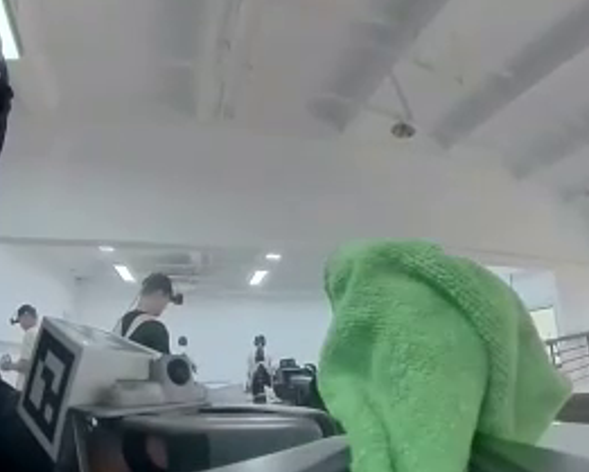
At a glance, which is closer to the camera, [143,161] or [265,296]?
[143,161]

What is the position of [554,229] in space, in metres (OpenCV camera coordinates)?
(3.600, -0.169, 3.885)

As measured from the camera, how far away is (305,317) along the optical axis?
4479 mm

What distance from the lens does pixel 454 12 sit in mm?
2300

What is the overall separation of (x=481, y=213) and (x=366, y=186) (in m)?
1.528

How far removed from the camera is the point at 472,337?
8.4 centimetres

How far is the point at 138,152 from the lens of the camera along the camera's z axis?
10.588 ft

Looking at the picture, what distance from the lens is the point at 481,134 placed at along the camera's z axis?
3500 millimetres

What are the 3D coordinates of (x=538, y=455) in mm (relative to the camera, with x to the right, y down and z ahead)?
(58, 56, 60)

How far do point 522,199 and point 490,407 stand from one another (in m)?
4.857

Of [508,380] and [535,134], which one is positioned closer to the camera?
[508,380]

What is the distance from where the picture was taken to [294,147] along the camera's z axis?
3490 mm

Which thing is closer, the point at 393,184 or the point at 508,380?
the point at 508,380

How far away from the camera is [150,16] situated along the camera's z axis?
2.462 metres

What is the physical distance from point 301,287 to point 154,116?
262.9 centimetres

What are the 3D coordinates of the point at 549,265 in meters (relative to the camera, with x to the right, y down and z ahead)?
(3.496, 0.363, 3.838)

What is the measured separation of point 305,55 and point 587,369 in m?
5.773

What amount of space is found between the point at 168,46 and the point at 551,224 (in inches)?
195.44

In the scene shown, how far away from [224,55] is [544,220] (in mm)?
4344

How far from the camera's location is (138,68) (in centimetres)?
291.7

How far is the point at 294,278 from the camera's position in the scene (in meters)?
4.589

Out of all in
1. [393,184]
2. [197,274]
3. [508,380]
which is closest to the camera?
[508,380]

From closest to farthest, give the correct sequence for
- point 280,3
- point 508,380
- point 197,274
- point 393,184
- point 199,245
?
point 508,380 < point 280,3 < point 199,245 < point 393,184 < point 197,274
